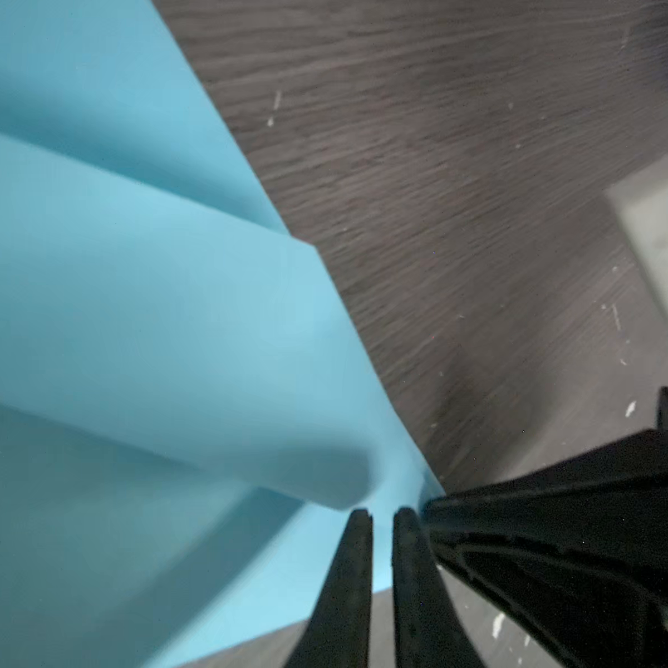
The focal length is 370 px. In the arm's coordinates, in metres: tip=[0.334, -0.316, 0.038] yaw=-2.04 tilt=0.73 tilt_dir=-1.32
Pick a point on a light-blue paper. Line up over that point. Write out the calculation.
Light-blue paper: pixel (86, 499)
Going straight down, the gripper lands at: (335, 501)
Gap right in the picture ≈ -0.058 m
Gap up in the picture ≈ 0.019 m
Picture right, in the arm's axes = (cos(yaw), sin(yaw)) = (cos(-2.04), sin(-2.04)) = (-0.452, -0.892)
Picture up, in the arm's axes = (-sin(yaw), cos(yaw)) = (0.892, -0.452)
Move = gap right * picture right + gap up * picture up = -0.058 * (-0.452, -0.892) + 0.019 * (0.892, -0.452) = (0.043, 0.043) m
Target = tip + move = (0.334, -0.316) + (0.043, 0.043) = (0.377, -0.273) m
Distance to move = sqrt(0.043^2 + 0.043^2) = 0.061 m
Lined up before the move (within 0.02 m)? 0.061 >= 0.02, so no
